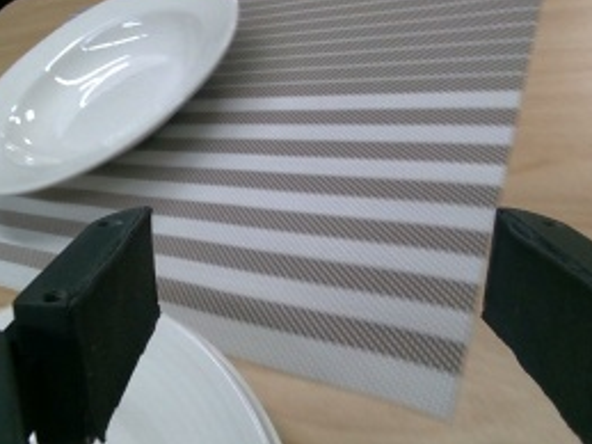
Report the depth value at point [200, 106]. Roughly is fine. roughly 12 inches
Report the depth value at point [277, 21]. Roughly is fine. roughly 14 inches
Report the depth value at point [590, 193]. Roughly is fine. roughly 7 inches
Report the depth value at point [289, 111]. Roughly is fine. roughly 11 inches
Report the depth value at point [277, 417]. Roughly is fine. roughly 7 inches
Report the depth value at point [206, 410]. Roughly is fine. roughly 5 inches
